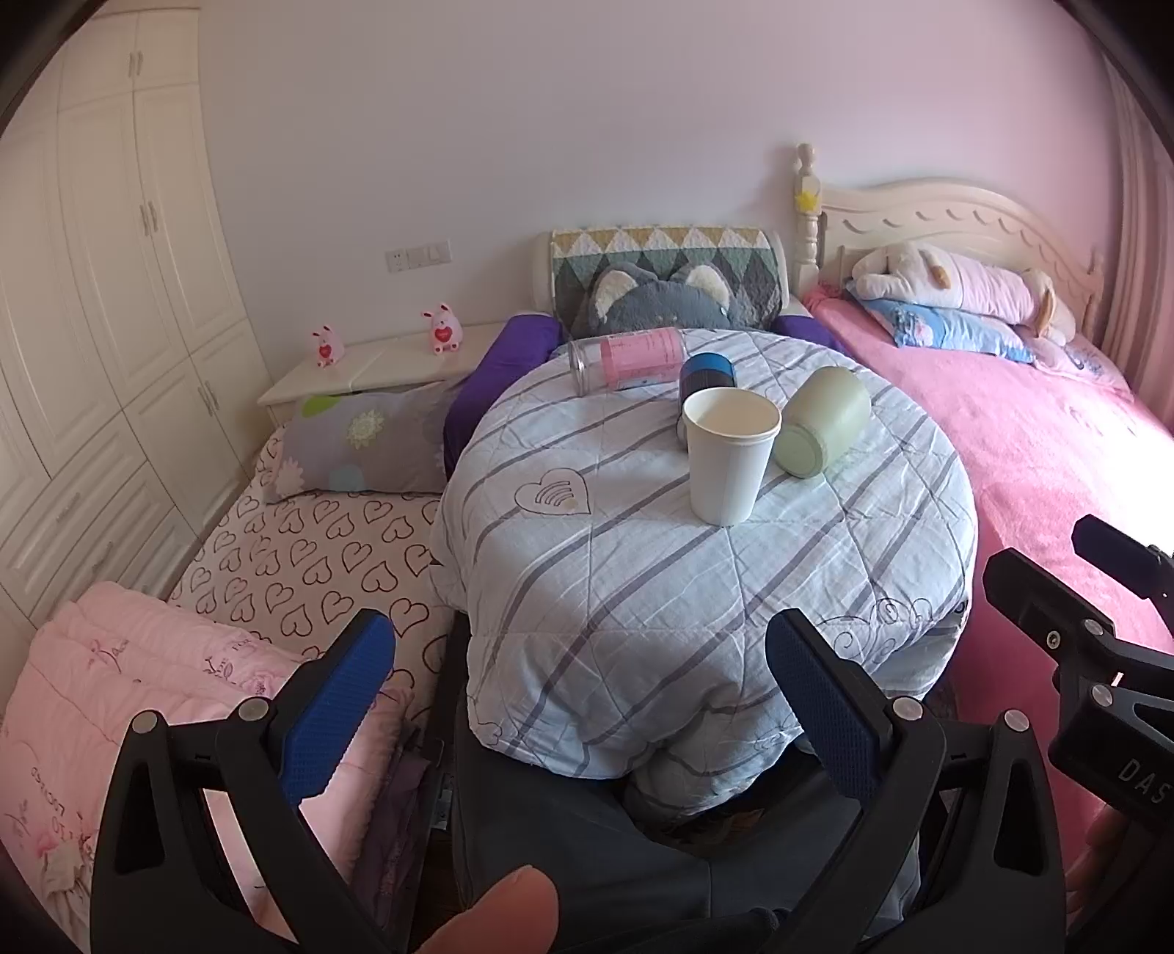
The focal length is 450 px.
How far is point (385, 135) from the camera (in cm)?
110.2
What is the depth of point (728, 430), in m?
0.312
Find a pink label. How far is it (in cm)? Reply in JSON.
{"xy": [629, 359], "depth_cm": 50.2}
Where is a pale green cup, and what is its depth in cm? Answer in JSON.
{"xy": [822, 419], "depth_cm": 35.1}
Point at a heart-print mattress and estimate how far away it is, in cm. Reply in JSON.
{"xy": [307, 558], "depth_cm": 96.5}
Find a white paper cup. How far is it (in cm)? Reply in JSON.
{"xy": [730, 464], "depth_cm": 30.2}
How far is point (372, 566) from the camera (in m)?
0.929
